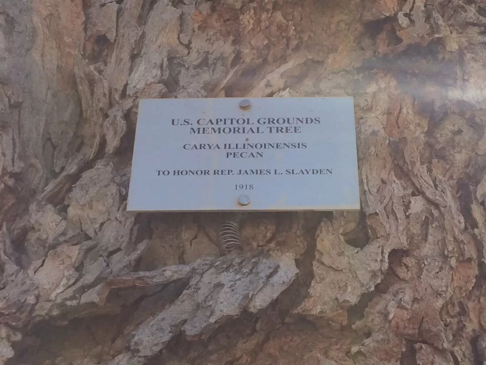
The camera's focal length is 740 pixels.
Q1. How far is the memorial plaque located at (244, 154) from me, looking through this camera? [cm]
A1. 54.2 cm

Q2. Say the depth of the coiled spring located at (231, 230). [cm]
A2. 53.9 cm

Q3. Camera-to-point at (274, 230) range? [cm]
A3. 54.4 cm

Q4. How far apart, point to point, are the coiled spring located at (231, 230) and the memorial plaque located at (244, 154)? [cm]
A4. 5.6 cm

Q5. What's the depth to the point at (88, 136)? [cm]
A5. 59.4 cm

